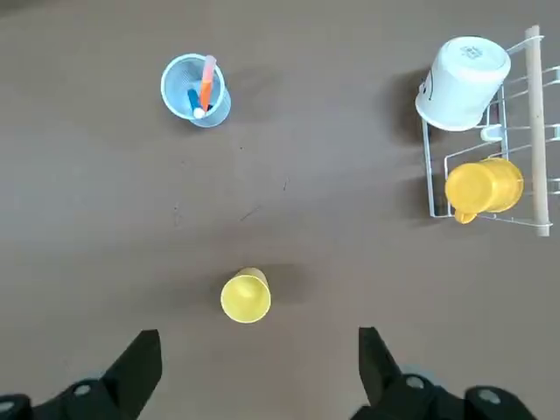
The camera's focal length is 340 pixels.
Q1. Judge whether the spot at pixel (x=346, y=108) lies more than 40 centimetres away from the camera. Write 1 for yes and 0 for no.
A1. 1

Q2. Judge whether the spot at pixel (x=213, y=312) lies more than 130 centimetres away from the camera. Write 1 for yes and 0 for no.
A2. 0

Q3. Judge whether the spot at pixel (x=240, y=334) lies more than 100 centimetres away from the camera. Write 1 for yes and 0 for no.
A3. 0

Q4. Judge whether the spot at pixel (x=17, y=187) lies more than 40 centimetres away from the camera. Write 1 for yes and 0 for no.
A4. 1

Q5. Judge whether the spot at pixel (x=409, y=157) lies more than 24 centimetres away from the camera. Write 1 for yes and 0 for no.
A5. 1

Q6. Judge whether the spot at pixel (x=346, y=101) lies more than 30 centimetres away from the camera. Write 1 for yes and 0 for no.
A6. 1

